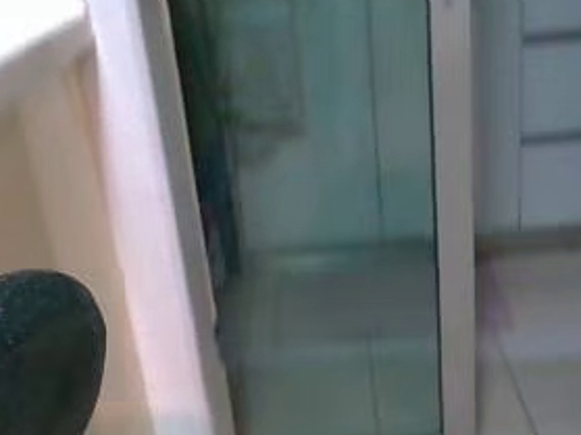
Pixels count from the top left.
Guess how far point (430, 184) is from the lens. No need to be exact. 1178 millimetres.
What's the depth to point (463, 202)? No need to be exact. 1156 millimetres.
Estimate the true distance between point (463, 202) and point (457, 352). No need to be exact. 237 millimetres.
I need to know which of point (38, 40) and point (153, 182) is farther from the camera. Point (153, 182).
